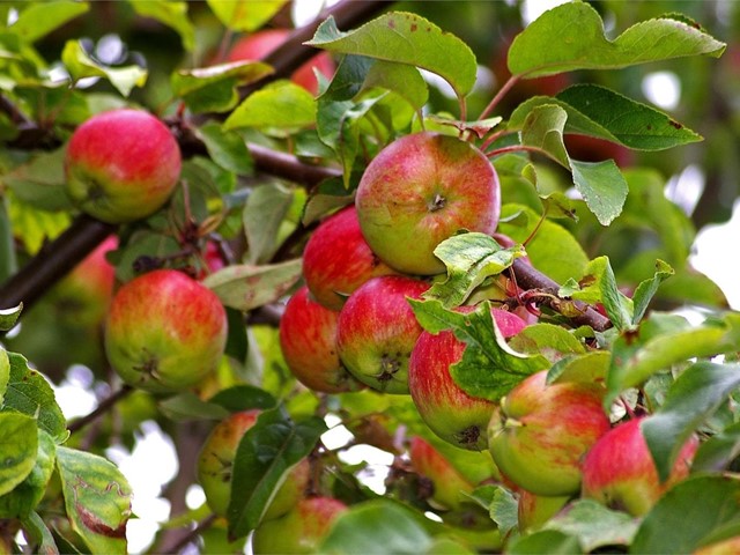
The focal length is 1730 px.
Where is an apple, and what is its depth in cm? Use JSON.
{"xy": [424, 199], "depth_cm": 85.2}
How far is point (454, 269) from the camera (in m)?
0.782
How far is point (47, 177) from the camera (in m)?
1.101
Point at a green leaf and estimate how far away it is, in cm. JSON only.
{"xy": [405, 46], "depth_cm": 85.7}
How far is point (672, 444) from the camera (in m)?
0.665
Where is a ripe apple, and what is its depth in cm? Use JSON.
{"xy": [448, 393], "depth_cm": 79.0}
